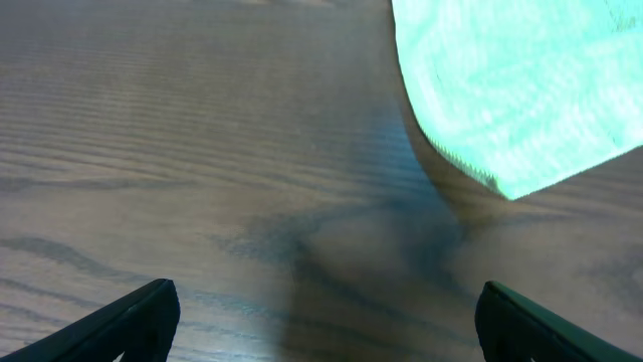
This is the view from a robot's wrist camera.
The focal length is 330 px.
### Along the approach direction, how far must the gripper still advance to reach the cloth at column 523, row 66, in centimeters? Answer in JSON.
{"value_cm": 18.5}

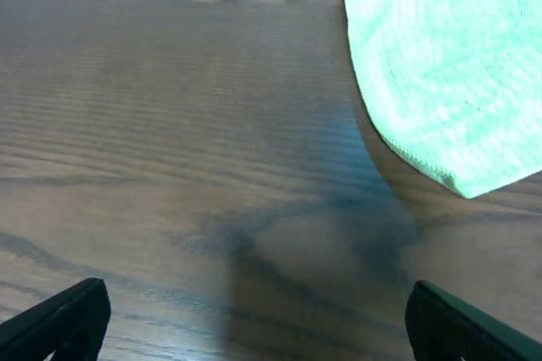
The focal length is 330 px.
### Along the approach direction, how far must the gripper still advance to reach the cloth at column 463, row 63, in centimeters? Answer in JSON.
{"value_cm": 18.2}

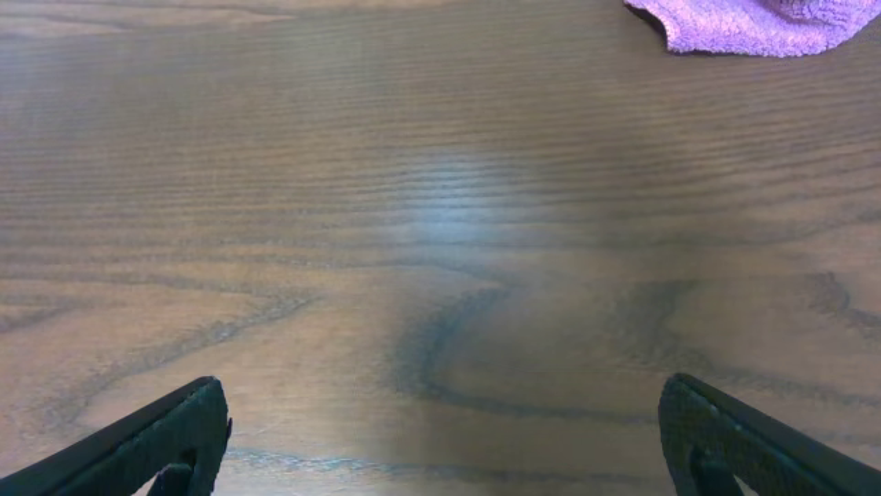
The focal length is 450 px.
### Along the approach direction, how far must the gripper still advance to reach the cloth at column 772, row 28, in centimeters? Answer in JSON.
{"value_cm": 18.2}

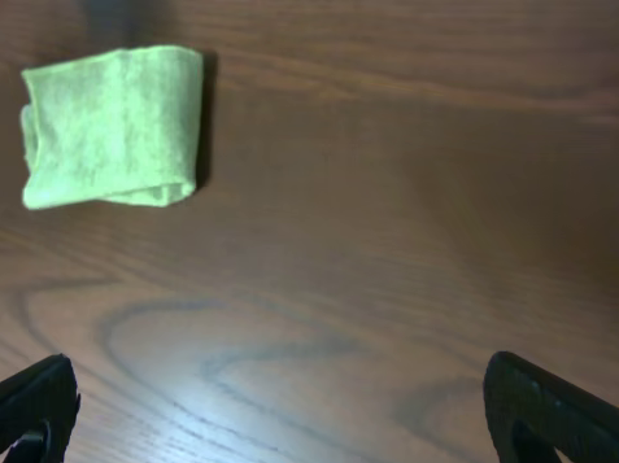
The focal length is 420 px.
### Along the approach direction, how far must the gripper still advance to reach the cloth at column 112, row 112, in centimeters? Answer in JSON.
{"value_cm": 26.7}

